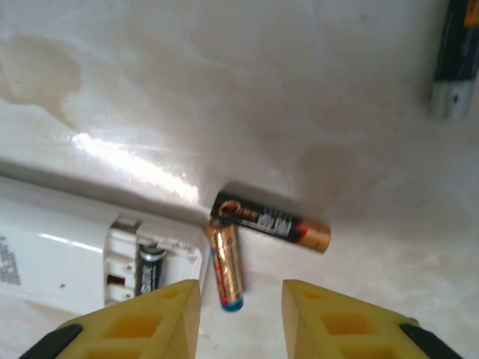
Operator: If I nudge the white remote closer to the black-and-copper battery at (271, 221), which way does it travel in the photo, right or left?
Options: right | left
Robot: right
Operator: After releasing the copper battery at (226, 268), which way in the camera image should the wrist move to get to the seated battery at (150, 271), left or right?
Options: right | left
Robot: left
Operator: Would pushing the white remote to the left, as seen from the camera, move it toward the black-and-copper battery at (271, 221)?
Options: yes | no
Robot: no
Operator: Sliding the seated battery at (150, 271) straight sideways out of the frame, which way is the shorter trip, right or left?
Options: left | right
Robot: left
